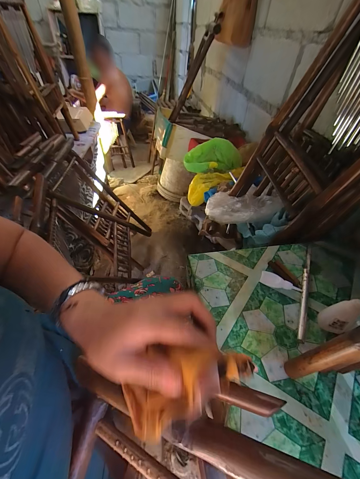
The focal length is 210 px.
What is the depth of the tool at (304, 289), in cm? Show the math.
Edge pixels: (308, 246), (300, 342)
Actual size across the view ≈ 19.6 cm
Apparent size = √((308 − 300)² + (342 − 246)²) = 96 px
Distance from the camera = focal length × actual size ÷ apparent size = 210 × 19.6 ÷ 96 = 42.9 cm
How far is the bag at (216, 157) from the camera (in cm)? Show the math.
Edge pixels: (183, 159), (241, 158)
Actual size across the view ≈ 27.4 cm
Apparent size = √((241 − 183)² + (159 − 158)²) = 58 px
Distance from the camera = focal length × actual size ÷ apparent size = 210 × 27.4 ÷ 58 = 99.2 cm
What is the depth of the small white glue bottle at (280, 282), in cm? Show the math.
Edge pixels: (261, 273), (301, 291)
Actual size across the view ≈ 8.9 cm
Apparent size = √((301 − 261)² + (291 − 273)²) = 44 px
Distance from the camera = focal length × actual size ÷ apparent size = 210 × 8.9 ÷ 44 = 42.5 cm
